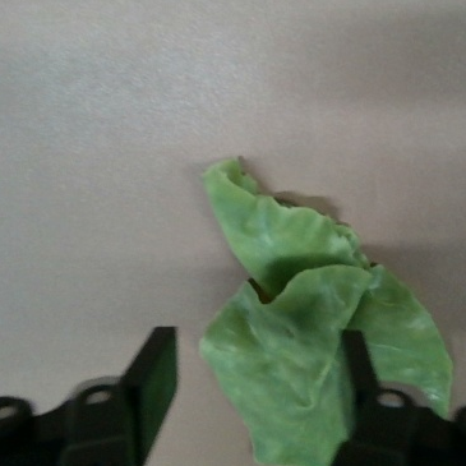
gripper to the wrinkly green lettuce at 275,358 move?? left right up down fwd back
Answer: 0.6 centimetres right / 0.1 centimetres up / 0.5 centimetres forward.
